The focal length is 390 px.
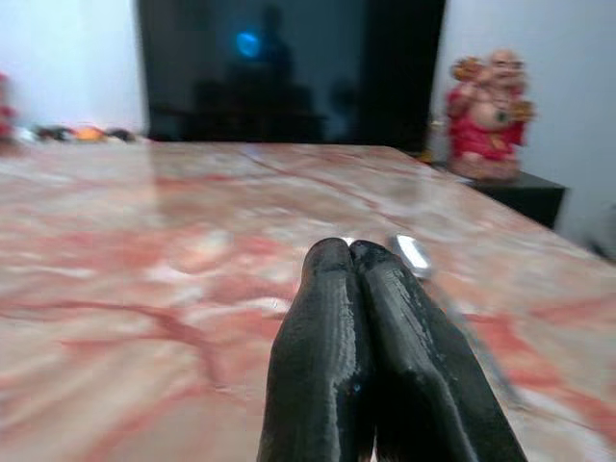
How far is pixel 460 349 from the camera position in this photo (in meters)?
0.064

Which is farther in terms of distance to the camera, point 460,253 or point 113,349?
point 460,253

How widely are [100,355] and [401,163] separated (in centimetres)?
68.8

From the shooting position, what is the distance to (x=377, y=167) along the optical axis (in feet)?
2.437

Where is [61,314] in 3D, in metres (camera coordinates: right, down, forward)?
(-0.169, 0.062, 0.267)

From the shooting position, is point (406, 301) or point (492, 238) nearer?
point (406, 301)

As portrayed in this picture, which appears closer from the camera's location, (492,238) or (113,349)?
(113,349)

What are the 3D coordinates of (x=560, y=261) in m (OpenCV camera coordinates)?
(0.254, 0.036, 0.379)

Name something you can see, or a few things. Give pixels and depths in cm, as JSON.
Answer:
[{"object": "spoon", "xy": [413, 252], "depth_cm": 34.2}]

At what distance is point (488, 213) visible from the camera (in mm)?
513

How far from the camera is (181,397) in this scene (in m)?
0.202

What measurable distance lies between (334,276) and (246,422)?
145mm

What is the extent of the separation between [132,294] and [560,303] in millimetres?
335

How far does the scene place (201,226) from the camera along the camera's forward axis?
16.73 inches

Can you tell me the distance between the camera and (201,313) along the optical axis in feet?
0.892

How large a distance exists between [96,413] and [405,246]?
261 millimetres

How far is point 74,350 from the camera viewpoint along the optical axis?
23.2cm

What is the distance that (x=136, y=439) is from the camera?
177 mm
